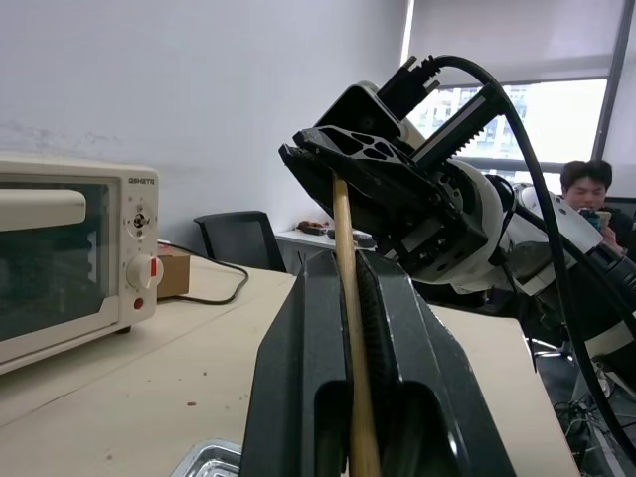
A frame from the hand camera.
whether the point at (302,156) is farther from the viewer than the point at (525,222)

No.

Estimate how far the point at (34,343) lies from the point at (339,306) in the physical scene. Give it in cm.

~36.8 centimetres.

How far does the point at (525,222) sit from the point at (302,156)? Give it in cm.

~17.3 centimetres.

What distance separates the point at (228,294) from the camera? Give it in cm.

~66.3 centimetres.

